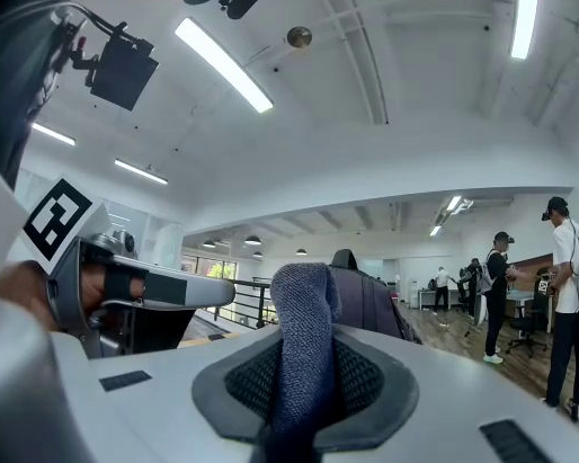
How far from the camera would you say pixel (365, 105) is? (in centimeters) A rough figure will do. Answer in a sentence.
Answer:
Pixel (365, 105) appears at a camera distance of 208 centimeters.
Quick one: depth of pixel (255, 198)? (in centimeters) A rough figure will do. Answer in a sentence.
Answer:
The distance between the lens and pixel (255, 198) is 316 centimeters.
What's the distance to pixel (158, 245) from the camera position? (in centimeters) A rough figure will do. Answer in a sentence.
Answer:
The distance from the camera to pixel (158, 245) is 424 centimeters.
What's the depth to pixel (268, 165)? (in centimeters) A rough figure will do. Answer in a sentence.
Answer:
Pixel (268, 165) is at a depth of 316 centimeters.
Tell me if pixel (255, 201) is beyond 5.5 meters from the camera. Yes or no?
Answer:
no
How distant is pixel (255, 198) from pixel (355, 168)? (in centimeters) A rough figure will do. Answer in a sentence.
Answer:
Measured point to point, pixel (355, 168) and pixel (255, 198) are 184 centimeters apart.
